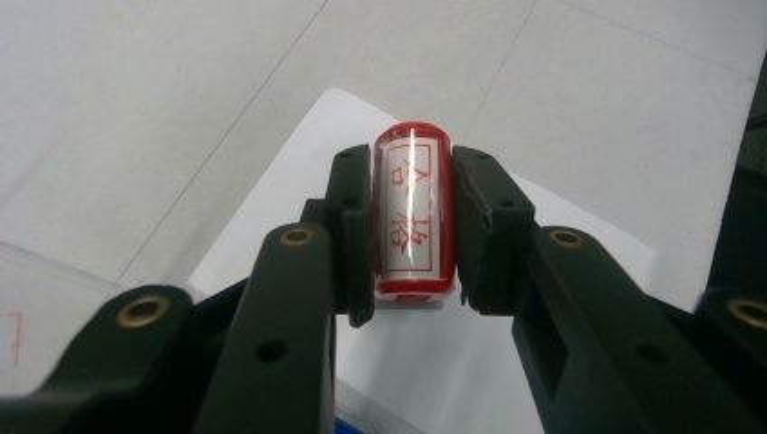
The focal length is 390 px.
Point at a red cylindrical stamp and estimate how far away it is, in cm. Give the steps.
Pixel: (413, 212)
Edge pixels: (414, 122), (414, 301)
Apparent size = 301 − 122 = 179 px
Physical size ≈ 4.9 cm
Depth = focal length × physical size / apparent size = 390 × 4.9 / 179 = 10.7 cm
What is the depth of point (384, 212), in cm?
10.5
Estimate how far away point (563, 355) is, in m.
0.072
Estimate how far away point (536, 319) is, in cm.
7.8
